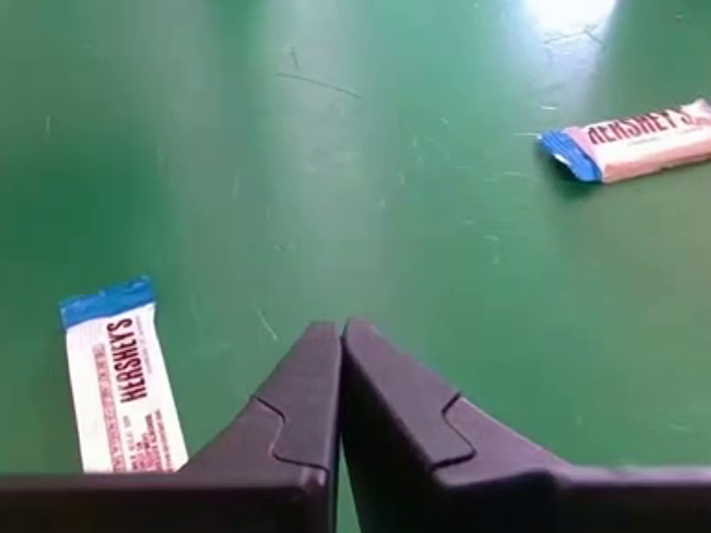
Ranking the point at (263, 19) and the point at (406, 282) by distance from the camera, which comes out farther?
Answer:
the point at (263, 19)
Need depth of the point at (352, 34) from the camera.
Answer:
32.4 cm
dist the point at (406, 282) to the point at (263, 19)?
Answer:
18.9 cm
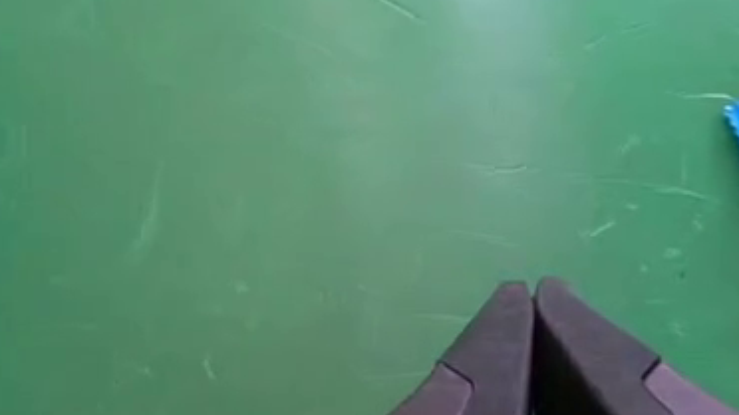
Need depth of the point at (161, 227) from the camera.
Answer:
15.3 cm
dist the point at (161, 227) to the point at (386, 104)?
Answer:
5.8 cm
